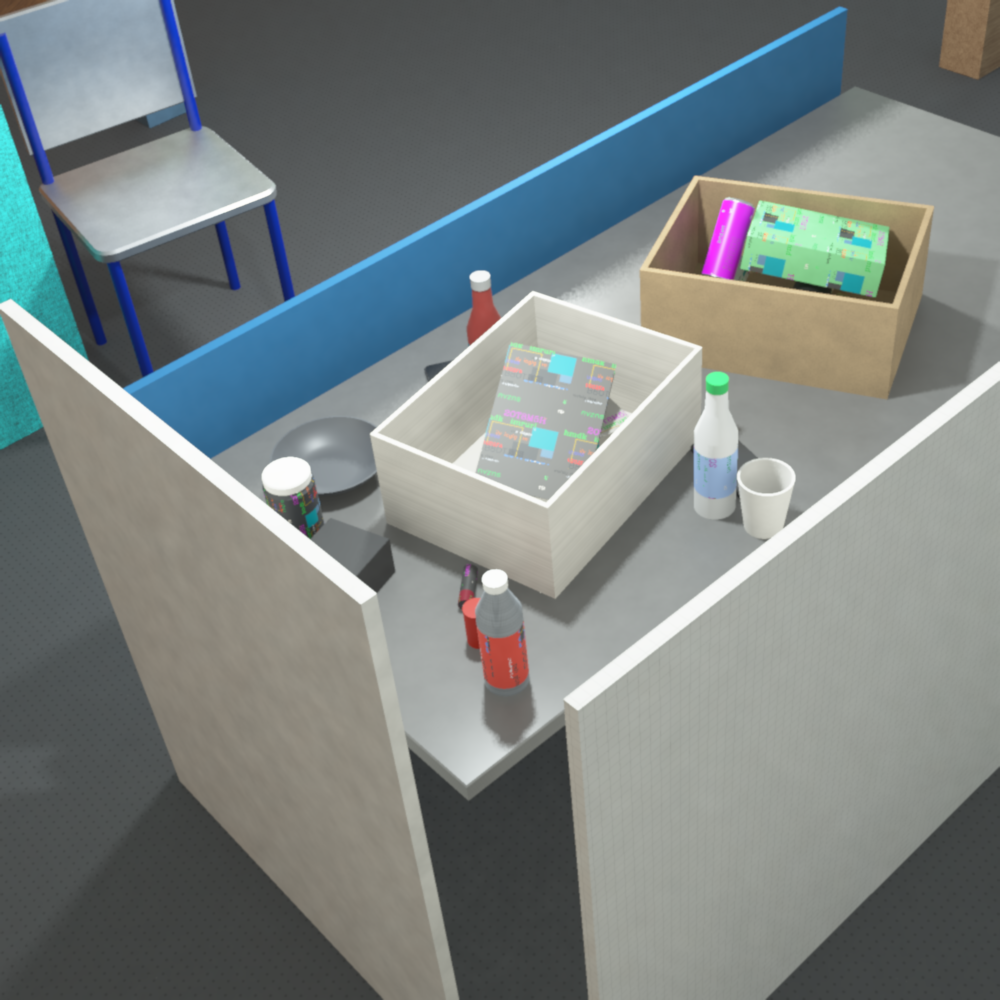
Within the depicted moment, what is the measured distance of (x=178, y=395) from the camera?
2.205 metres

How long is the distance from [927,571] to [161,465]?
3.150 feet

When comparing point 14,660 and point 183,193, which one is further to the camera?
point 183,193

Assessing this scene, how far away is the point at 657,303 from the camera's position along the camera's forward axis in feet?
7.442

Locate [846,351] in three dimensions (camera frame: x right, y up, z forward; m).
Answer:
(0.532, 0.228, 2.189)

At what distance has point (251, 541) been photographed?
1.581 m

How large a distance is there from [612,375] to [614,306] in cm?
40.5

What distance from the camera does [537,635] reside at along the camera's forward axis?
1914mm

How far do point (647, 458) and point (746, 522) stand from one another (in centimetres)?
16.9

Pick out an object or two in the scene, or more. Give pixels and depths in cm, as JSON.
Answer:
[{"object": "book", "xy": [544, 419], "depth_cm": 206.6}, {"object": "bottle", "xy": [501, 637], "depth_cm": 176.5}]

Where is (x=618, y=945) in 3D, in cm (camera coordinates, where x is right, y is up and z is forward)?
(14.1, -53.0, 169.6)

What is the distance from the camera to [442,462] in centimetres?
193.3

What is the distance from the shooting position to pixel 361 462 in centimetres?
220.7

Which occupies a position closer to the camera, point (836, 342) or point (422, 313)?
point (836, 342)

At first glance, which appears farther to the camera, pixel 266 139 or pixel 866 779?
pixel 266 139

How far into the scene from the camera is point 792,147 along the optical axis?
2.821 meters

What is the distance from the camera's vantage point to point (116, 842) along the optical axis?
2.487 m

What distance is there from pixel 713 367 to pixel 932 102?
231.3cm
